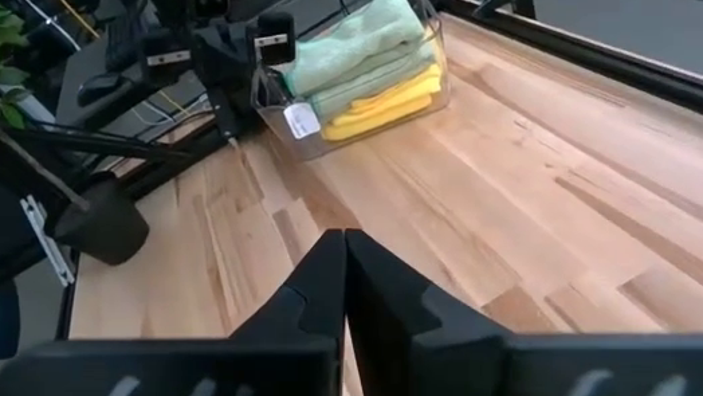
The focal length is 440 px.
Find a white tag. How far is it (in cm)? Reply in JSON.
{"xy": [299, 113], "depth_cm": 56.1}
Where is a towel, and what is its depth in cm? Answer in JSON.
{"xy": [376, 35], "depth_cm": 53.9}
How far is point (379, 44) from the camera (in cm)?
54.1
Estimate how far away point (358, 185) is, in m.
0.55
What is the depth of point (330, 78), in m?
0.56
